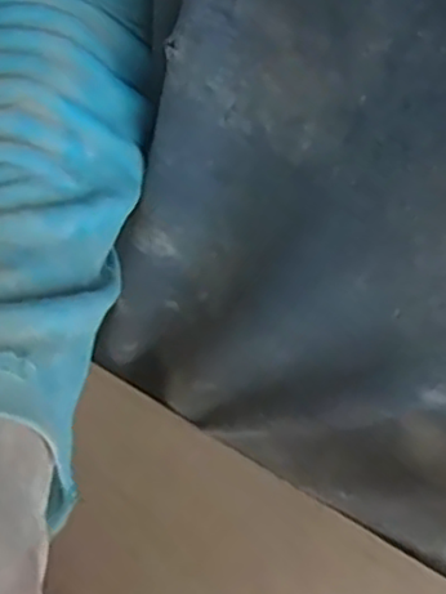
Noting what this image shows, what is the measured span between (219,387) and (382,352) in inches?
4.54

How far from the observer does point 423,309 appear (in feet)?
0.890

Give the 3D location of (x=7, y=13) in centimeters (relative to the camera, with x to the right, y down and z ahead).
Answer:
(-8.1, -10.6, 28.4)

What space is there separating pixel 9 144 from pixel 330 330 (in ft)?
0.444

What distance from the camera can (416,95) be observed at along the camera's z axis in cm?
20.9

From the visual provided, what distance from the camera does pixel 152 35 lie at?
30.3cm

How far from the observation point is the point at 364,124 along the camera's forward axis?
0.227 m

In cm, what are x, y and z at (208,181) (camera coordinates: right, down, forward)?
(-0.6, -4.4, 30.3)

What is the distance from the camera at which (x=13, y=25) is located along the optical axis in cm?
28.3

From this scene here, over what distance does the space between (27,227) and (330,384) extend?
0.152 m

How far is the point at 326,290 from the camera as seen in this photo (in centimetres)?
29.2

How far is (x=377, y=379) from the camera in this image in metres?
0.315

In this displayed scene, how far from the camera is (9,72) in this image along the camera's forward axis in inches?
10.58

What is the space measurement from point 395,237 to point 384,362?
2.54 inches

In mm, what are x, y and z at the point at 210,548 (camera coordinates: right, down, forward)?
(-8, 118, 418)

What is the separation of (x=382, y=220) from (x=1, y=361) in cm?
12.2

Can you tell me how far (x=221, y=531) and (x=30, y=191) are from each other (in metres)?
0.235

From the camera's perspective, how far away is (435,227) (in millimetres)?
240
